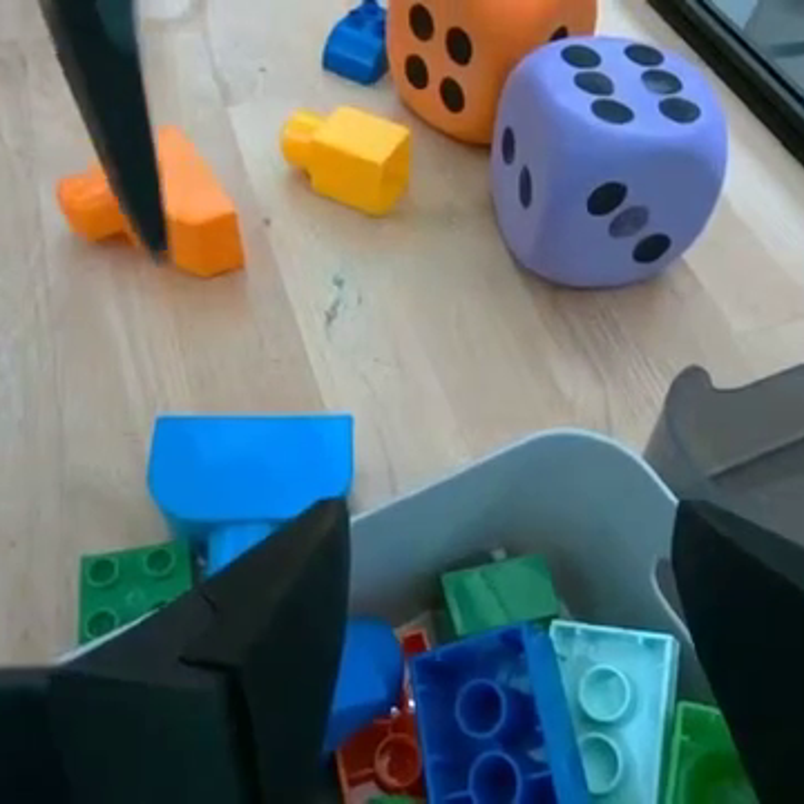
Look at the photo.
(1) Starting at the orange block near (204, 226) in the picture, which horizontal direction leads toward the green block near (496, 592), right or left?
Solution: right
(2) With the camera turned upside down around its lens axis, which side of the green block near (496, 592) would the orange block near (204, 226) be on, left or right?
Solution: right
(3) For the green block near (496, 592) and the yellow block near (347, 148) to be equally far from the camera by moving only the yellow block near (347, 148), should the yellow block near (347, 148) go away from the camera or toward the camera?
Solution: toward the camera
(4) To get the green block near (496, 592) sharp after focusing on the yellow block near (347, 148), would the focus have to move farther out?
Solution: no
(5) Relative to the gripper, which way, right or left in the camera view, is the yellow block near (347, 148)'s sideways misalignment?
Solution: left
